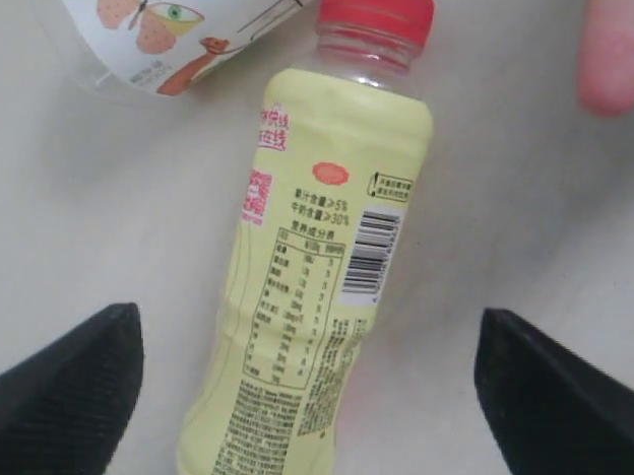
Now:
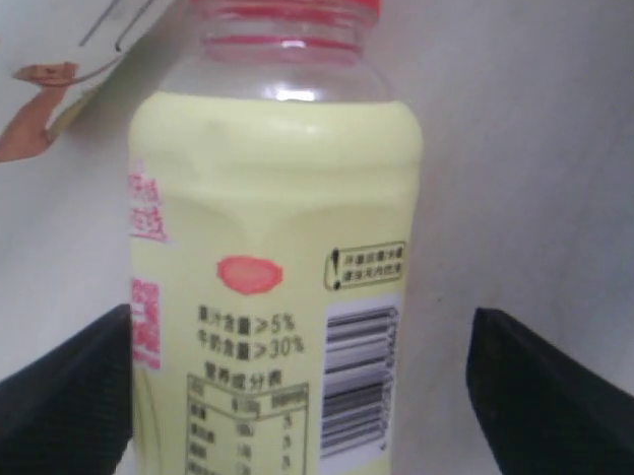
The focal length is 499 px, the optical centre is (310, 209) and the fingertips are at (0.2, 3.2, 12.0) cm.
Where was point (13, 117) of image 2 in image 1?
[184, 66]
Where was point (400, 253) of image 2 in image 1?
[409, 187]
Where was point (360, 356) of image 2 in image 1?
[374, 240]
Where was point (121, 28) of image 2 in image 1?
[259, 27]
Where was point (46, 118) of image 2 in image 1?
[195, 72]
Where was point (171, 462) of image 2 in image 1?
[255, 279]
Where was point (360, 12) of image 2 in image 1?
[412, 47]
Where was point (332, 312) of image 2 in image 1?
[367, 208]
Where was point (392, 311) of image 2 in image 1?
[397, 219]
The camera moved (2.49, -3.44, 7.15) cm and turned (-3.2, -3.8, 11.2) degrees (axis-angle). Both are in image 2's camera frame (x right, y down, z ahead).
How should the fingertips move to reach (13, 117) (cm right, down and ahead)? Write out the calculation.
Match in image 1: (184, 66)
Lens distortion: small
Without the rotation = (184, 66) rotated by (3.2, 3.8, -11.2) degrees = (189, 62)
Parallax in x = 189 - 13 = 176 px
Pixels from centre = 189 - 310 = -121 px
Depth = (focal length * move right - pixels from centre * move ahead) / parallax = (499 * 2.49 - (-121) * 7.15) / 176 = (1242.51 - (-865.15)) / 176 = 2107.66 / 176 = 12.0 cm
Right of the camera = (x - centre x) * depth / focal length = (13 - 310) * 12.0 / 499 = -7.1 cm
Down from the camera = (y - centre y) * depth / focal length = (117 - 209) * 12.0 / 499 = -2.2 cm
From the fingertips = (right, down, depth) - fingertips = (-7.1, -2.2, 12.0) - (0.2, 3.2, 12.0) = (-7.3, -5.4, 0.0) cm
Would closing now pinch that exact spot? no
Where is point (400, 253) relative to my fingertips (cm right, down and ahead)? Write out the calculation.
Match in image 1: (409, 187)
Lens distortion: small
Without the rotation = (409, 187) rotated by (3.2, 3.8, -11.2) degrees = (435, 136)
Parallax in y = 136 - 253 = -117 px
Pixels from centre = 136 - 209 = -73 px
Depth = (focal length * move down - pixels from centre * move ahead) / parallax = (499 * (-3.44) - (-73) * 7.15) / (-117) = (-1716.56 - (-521.95)) / (-117) = -1194.61 / (-117) = 10.2 cm
Right of the camera = (x - centre x) * depth / focal length = (400 - 310) * 10.2 / 499 = 1.8 cm
Down from the camera = (y - centre y) * depth / focal length = (253 - 209) * 10.2 / 499 = 0.9 cm
From the fingertips = (right, down, depth) - fingertips = (1.8, 0.9, 10.2) - (0.2, 3.2, 12.0) = (1.6, -2.3, -1.8) cm
Would closing now pinch that exact spot? no
